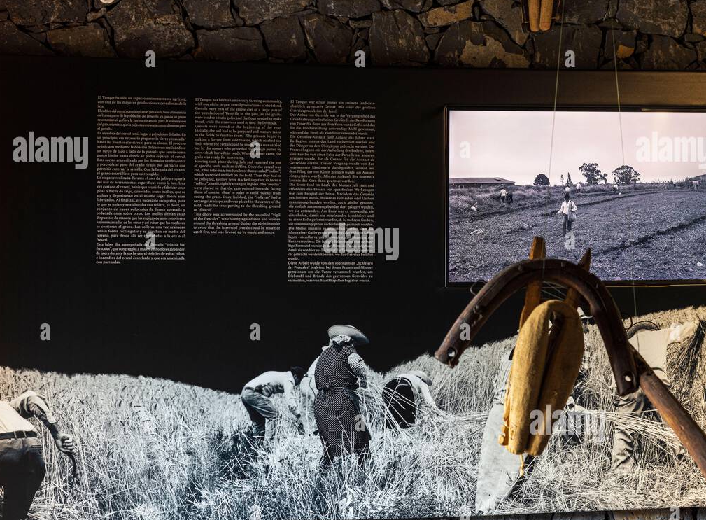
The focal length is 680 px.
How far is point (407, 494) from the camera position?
3.73 metres

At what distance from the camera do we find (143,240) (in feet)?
12.1

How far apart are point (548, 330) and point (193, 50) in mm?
3073

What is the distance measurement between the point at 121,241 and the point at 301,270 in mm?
973

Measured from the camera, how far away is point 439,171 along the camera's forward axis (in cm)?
380

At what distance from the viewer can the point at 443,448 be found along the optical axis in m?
3.75

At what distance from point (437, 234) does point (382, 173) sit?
46 centimetres

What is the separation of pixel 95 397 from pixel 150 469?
1.59 ft

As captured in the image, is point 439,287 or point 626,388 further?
point 439,287

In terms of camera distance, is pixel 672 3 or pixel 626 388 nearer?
pixel 626 388

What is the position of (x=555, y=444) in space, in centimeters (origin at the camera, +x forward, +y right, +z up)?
(377, 113, -103)

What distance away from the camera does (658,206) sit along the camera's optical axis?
388cm

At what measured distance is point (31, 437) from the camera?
3.61m

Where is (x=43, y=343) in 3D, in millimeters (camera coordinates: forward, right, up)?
(3640, -1652, -448)

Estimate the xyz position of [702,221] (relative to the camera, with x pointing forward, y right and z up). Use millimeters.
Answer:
(3875, 1996, 220)

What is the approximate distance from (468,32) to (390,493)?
8.57ft

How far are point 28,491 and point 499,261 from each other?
9.29 ft

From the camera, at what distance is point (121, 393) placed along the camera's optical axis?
12.0 feet

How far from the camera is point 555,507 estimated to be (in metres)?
3.78

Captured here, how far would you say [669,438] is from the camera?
12.5ft

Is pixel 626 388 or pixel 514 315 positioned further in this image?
pixel 514 315
